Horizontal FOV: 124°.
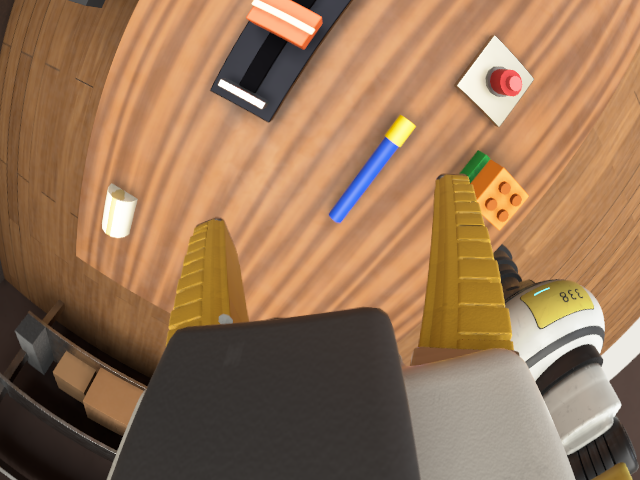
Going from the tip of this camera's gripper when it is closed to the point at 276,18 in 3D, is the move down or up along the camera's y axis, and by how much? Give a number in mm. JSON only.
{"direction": "up", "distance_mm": 213}

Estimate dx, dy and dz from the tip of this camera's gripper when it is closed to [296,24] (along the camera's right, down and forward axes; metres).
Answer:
(-0.030, -0.203, 0.074)

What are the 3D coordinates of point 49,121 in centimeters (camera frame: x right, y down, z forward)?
(-141.9, -62.2, 99.7)

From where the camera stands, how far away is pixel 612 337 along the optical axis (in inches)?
73.29

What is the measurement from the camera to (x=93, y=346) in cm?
193.6

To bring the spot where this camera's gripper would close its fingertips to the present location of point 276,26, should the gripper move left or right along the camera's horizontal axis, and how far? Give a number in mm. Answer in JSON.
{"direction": "left", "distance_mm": 51}

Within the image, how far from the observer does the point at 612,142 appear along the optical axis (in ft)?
3.198

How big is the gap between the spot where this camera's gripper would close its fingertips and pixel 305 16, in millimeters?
226

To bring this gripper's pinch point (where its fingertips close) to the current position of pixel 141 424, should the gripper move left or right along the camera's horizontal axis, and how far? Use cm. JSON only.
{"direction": "left", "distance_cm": 2.6}

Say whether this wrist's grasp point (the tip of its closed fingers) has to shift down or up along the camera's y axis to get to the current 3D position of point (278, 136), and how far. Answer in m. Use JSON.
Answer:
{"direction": "up", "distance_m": 0.125}

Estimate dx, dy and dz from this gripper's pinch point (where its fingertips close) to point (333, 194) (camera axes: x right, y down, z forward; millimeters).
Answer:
(13, -51, 250)

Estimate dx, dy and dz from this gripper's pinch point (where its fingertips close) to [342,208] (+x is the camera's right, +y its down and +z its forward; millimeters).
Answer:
(25, -29, 234)

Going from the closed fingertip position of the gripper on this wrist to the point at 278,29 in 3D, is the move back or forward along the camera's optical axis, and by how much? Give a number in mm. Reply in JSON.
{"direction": "forward", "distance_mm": 79}

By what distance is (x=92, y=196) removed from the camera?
0.422 m

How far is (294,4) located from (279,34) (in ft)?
0.121

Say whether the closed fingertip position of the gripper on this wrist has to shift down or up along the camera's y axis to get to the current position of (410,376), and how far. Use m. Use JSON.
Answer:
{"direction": "down", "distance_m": 0.038}

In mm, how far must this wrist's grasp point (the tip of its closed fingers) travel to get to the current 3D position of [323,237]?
287

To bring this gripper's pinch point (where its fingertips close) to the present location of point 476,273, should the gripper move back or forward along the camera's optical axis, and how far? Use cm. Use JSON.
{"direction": "back", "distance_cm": 9.1}

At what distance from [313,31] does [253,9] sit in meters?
0.069

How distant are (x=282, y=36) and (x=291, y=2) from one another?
0.130 ft
